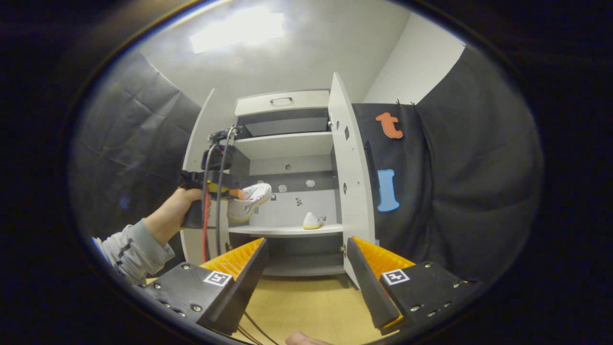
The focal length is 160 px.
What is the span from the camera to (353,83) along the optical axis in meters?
1.787

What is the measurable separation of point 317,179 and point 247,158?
0.449 metres

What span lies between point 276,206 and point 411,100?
62.19 inches

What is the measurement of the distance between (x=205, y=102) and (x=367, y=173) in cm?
58.0

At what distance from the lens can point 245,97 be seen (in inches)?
27.86

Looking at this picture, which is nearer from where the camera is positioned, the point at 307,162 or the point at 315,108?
the point at 315,108

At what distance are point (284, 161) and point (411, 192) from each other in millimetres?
891

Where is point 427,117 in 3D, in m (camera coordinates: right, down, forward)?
(0.971, -0.538, 0.866)

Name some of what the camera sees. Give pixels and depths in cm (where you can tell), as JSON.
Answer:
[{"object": "white shoe", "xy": [249, 201]}, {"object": "shoe cabinet", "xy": [287, 143], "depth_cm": 75.5}, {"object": "wooden floor", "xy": [306, 306]}]

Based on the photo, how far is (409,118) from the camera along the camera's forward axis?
981 millimetres

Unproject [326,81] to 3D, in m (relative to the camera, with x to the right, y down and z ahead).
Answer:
(0.271, -1.504, 1.758)

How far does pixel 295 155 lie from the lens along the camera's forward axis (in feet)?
2.995

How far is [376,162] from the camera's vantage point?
3.207 ft

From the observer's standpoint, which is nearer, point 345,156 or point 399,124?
point 345,156

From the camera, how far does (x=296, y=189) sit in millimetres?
873

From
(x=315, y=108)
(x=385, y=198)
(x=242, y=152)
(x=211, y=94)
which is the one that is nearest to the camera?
(x=211, y=94)

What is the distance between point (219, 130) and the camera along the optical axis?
0.509 m

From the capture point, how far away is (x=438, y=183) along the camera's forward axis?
2.642 ft
